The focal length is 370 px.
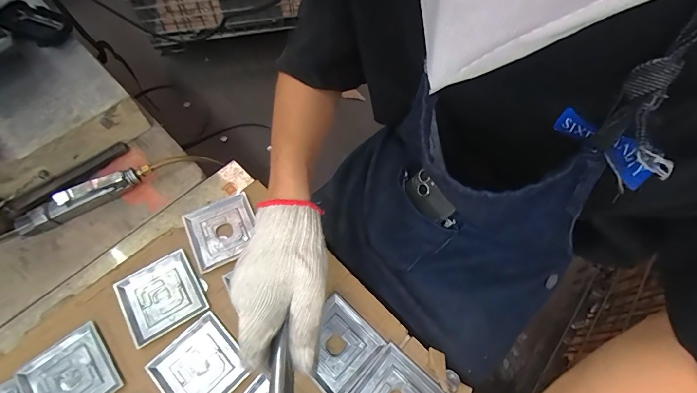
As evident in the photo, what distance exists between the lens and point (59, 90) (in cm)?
49.6

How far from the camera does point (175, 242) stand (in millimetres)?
488

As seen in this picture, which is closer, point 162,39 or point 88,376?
point 88,376

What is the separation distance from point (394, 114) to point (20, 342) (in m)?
0.513

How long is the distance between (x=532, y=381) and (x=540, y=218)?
31.38 inches

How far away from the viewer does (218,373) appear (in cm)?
42.1

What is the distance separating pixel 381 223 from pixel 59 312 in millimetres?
425

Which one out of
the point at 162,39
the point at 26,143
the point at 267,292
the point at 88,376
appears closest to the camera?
the point at 267,292

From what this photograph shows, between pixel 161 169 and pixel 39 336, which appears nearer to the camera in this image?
pixel 39 336

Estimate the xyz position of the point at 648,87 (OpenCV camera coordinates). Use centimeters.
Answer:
(16.1, -5.9, 19.7)

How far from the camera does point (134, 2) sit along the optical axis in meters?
1.186

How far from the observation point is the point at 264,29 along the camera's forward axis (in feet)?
4.589

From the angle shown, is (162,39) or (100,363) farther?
(162,39)

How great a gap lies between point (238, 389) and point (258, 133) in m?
1.146

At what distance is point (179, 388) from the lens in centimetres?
41.6

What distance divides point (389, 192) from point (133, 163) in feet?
1.273

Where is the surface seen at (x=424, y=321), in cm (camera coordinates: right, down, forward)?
(10.0, 16.4, 48.0)

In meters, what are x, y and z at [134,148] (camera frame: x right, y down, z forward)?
(-0.324, -0.072, 0.555)

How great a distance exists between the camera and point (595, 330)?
2.801 feet

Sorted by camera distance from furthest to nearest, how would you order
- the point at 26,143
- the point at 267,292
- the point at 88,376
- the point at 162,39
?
1. the point at 162,39
2. the point at 26,143
3. the point at 88,376
4. the point at 267,292

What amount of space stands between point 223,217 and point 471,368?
38.3 centimetres

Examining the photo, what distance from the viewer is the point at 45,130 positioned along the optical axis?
1.576 feet

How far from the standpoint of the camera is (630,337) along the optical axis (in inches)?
12.39
